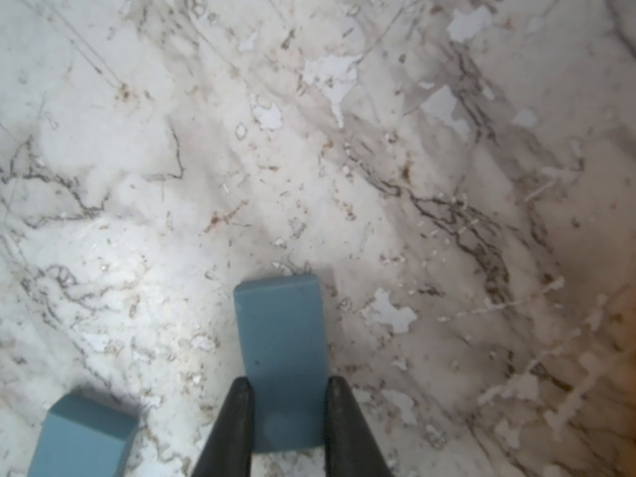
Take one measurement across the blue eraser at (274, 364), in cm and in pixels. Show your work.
True size ≈ 2.4 cm
Edge pixels: (245, 368), (327, 358)
Size in the image = √((327 - 245)² + (368 - 358)²) = 83 px
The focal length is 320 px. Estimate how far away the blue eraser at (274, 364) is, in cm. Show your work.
Depth = focal length · true size / size in the image = 320 · 2.4 / 83 = 9.3 cm
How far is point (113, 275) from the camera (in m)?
0.098
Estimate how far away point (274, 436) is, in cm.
9.2
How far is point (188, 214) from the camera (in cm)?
9.7
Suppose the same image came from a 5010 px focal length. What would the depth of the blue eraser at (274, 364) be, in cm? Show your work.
Depth = focal length · true size / size in the image = 5010 · 2.4 / 83 = 144.9 cm
